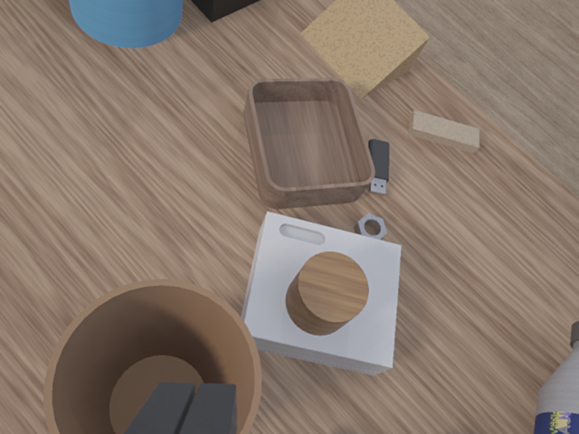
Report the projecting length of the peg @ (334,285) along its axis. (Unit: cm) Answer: About 3 centimetres.
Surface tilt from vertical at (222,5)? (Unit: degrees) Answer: About 0 degrees.
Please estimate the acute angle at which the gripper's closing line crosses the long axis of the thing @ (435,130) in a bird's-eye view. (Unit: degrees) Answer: About 8 degrees.
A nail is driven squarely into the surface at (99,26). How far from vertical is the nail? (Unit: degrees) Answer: About 90 degrees.
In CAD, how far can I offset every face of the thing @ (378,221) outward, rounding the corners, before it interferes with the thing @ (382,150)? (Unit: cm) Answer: About 2 centimetres.
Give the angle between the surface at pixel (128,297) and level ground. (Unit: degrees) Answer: About 82 degrees.
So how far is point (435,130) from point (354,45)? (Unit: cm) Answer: About 10 centimetres.
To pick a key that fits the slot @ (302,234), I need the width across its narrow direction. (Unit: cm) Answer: About 1 centimetre.
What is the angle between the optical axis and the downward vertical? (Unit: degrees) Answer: About 28 degrees.
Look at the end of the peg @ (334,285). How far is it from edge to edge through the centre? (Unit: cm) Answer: About 4 centimetres.
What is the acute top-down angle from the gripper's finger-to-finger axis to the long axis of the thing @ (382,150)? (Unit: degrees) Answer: About 85 degrees.
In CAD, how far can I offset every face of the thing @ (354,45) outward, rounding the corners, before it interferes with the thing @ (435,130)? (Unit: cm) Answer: About 3 centimetres.
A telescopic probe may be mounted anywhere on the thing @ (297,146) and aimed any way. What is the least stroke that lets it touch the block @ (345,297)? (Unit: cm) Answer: About 2 centimetres.
